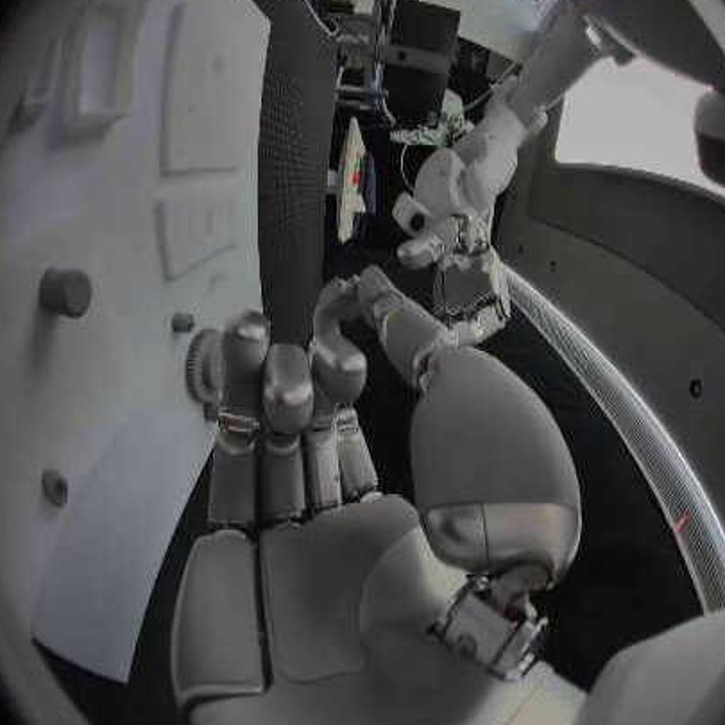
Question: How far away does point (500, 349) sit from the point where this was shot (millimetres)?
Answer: 1608

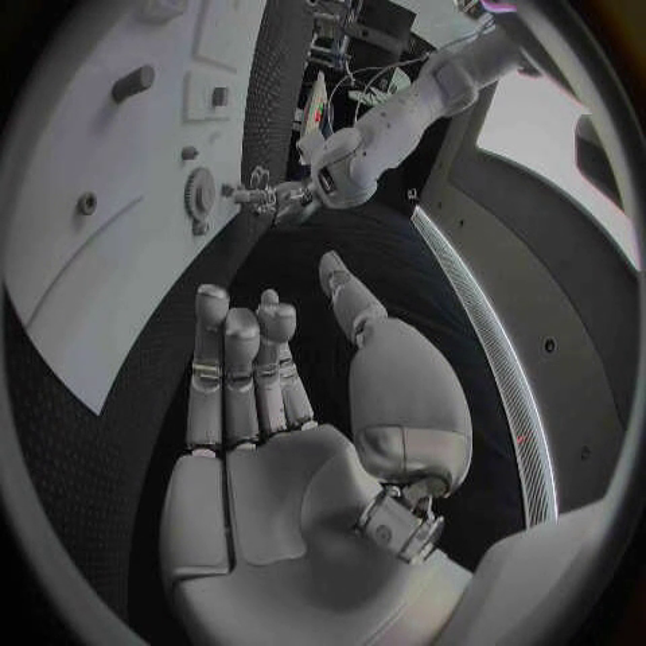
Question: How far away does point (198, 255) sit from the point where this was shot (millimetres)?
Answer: 255

